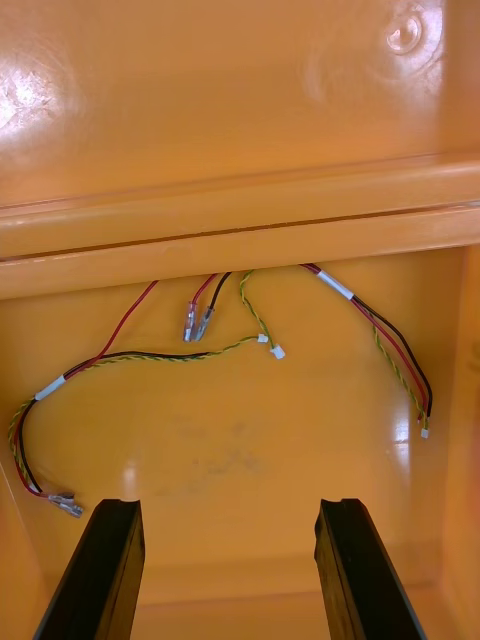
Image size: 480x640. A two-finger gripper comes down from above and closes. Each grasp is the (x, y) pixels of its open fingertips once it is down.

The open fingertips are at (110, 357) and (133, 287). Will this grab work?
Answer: No

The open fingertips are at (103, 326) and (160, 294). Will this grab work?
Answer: No

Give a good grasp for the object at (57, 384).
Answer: [[88, 298], [153, 348]]

